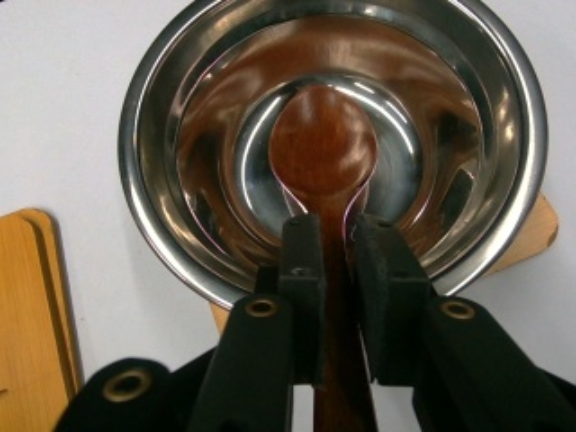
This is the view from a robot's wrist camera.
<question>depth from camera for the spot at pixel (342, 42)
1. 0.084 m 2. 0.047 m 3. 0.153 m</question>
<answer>3. 0.153 m</answer>
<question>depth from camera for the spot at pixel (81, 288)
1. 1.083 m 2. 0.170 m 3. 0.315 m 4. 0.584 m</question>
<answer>2. 0.170 m</answer>
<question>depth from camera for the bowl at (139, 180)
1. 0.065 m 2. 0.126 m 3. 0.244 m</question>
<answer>2. 0.126 m</answer>
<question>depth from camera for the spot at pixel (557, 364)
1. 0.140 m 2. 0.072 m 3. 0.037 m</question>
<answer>1. 0.140 m</answer>
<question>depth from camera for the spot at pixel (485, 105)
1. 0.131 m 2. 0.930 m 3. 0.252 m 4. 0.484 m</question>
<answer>1. 0.131 m</answer>
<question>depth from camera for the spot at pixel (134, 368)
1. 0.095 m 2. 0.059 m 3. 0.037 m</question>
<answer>2. 0.059 m</answer>
